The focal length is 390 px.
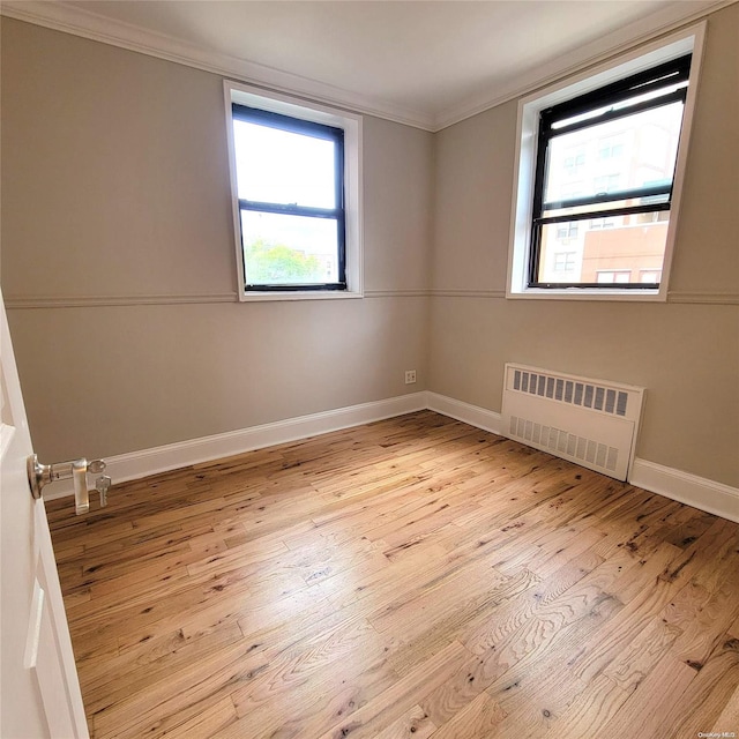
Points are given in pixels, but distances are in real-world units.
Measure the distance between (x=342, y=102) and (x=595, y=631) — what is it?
10.9 ft

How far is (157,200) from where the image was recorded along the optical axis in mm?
2279

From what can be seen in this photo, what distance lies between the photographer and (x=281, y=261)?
2.88 meters

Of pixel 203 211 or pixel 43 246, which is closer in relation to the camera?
pixel 43 246

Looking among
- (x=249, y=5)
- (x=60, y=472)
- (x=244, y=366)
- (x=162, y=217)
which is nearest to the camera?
(x=60, y=472)

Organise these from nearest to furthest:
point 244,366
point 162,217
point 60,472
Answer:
1. point 60,472
2. point 162,217
3. point 244,366

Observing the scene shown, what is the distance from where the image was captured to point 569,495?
225 cm

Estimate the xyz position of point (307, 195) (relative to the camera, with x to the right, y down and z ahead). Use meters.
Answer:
(-0.46, -1.30, 2.92)

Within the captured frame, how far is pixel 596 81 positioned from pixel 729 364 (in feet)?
5.92

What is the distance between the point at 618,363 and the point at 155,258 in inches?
112

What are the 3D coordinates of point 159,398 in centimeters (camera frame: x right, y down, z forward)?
(-133, 19, 248)

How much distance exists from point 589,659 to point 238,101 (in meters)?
3.37

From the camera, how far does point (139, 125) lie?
218cm

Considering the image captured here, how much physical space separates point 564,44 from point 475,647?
10.1 feet

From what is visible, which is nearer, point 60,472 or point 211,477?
point 60,472

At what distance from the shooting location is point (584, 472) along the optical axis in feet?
8.21

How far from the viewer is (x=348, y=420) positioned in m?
3.31

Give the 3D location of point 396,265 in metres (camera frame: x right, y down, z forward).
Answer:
(0.23, -0.89, 3.34)

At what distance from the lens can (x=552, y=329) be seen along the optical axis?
2678 mm

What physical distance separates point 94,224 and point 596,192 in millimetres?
2971

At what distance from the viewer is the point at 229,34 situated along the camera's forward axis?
6.97 feet

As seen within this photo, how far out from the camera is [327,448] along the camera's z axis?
2.91 m

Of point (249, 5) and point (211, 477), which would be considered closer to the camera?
point (249, 5)
